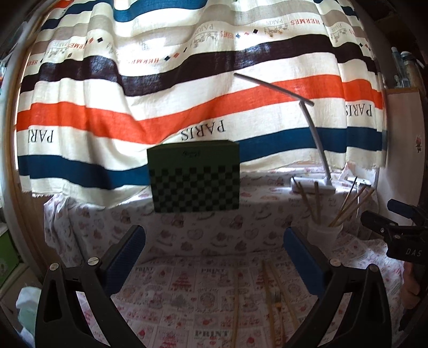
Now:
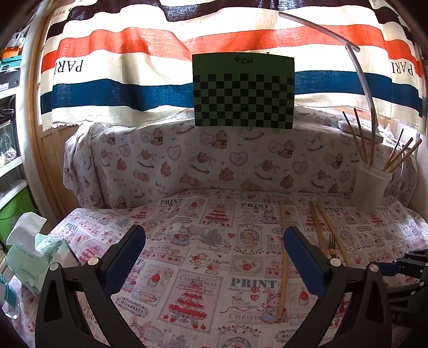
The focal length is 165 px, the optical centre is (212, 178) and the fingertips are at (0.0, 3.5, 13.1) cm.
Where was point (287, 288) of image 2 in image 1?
[237, 335]
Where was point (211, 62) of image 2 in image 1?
[163, 157]
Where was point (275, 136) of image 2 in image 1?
[225, 214]
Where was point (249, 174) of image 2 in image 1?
[206, 245]
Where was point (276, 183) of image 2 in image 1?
[230, 248]
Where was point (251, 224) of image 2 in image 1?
[208, 288]
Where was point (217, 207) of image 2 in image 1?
[181, 275]
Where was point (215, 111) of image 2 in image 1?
[170, 201]
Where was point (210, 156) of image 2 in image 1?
[171, 233]
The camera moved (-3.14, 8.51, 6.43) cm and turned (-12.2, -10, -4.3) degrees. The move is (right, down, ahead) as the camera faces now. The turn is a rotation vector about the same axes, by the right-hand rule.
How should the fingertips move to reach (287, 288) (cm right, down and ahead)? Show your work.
Same point in image 1: (237, 335)
Lens distortion: too large to triangulate
Depth ≈ 14.4 cm
Right of the camera ≈ 8.6 cm
Down from the camera ≈ 12.6 cm
Offset = (right, down, depth) - fingertips = (8.6, 12.6, 14.4) - (0.0, 3.5, 13.1) = (8.6, 9.1, 1.3) cm
Is that point where the fingertips would close? no
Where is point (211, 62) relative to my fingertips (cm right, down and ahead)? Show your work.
Same point in image 1: (163, 157)
Lens distortion: too large to triangulate
Depth ≈ 22.0 cm
Right of the camera ≈ -0.3 cm
Down from the camera ≈ -19.0 cm
Offset = (right, down, depth) - fingertips = (-0.3, -19.0, 22.0) - (0.0, 3.5, 13.1) = (-0.3, -22.5, 8.9) cm
Is that point where the fingertips would close? no
